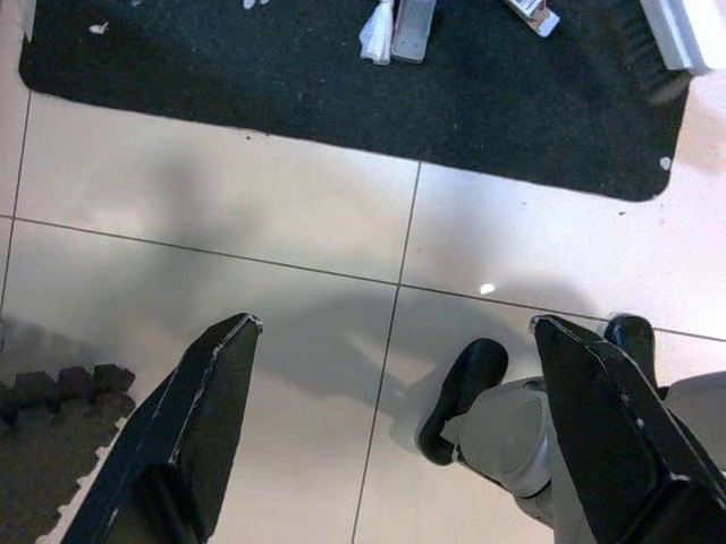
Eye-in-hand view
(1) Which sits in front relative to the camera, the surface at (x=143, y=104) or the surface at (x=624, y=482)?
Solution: Going with the surface at (x=624, y=482).
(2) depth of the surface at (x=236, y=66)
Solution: Close to 64.5 centimetres.
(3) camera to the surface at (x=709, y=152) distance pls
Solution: That's 65.1 centimetres.
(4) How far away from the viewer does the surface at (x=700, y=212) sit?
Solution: Around 65.5 centimetres.
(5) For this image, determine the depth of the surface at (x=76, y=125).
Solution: Close to 66.3 centimetres.
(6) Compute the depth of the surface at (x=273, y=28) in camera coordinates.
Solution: Approximately 63.8 centimetres.
